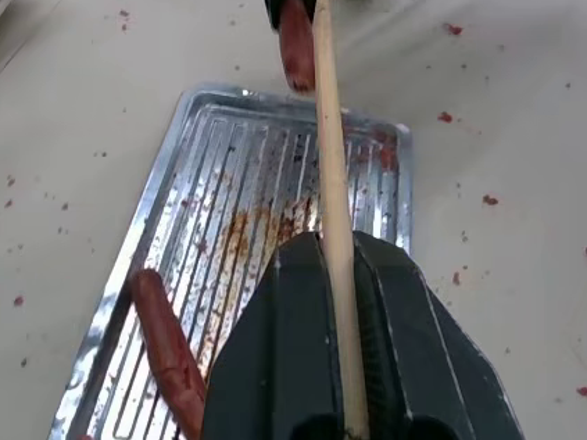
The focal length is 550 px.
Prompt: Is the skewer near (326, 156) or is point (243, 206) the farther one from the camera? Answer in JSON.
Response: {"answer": "point (243, 206)"}

